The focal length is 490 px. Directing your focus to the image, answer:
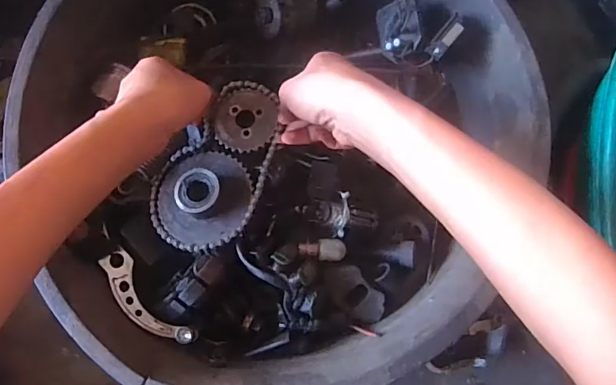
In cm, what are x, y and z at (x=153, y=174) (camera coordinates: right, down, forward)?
(-12.7, -1.7, 39.3)

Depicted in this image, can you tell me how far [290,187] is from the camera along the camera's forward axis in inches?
16.82

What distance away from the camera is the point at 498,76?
0.437 m

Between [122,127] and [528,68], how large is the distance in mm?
344

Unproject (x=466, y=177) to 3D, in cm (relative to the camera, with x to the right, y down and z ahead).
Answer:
(7.9, -0.9, 23.4)

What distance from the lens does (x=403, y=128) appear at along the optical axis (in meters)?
0.258

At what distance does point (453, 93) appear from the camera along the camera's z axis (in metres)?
0.511

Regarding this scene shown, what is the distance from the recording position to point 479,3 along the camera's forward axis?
16.86 inches

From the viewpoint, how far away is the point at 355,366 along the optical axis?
35.3 cm

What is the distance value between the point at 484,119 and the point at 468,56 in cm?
6.9

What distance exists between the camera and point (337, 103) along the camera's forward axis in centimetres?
28.7

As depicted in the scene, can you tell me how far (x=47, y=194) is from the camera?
218mm

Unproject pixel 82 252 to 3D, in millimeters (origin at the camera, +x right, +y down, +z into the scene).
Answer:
(-187, 47, 374)

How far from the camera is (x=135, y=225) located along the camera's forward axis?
397 mm
